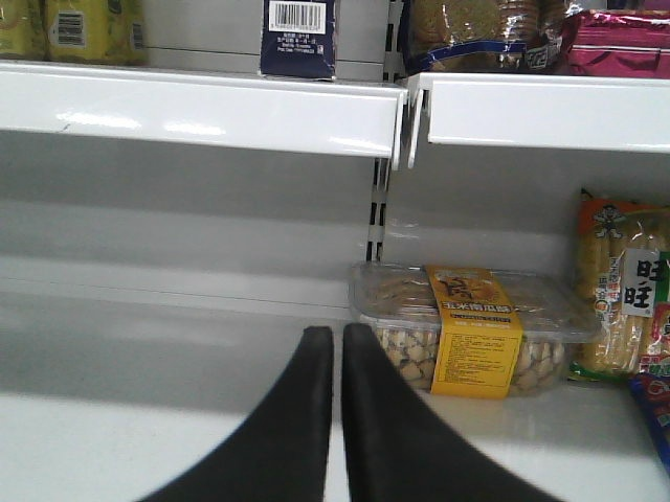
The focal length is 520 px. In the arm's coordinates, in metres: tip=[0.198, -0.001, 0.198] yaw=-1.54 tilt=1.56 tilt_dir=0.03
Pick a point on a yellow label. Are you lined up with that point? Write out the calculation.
Yellow label: pixel (483, 332)
Where the gripper would land if it went straight down: below the image
Offset right in the image: about 0.151 m
Offset up in the image: about 0.300 m
Image right, in the arm's axes = (cos(yaw), sin(yaw)) = (cos(-1.54), sin(-1.54)) = (0.031, -1.000)
Image up, in the arm's axes = (-sin(yaw), cos(yaw)) = (1.000, 0.031)
Move = offset right * image right + offset up * image up = 0.151 * (0.031, -1.000) + 0.300 * (1.000, 0.031) = (0.305, -0.142) m
Target = tip + move = (0.198, -0.001) + (0.305, -0.142) = (0.503, -0.143) m
Length of the move = sqrt(0.305^2 + (-0.142)^2) = 0.336 m
Lined up (within 0.02 m)? 0.336 >= 0.02, so no
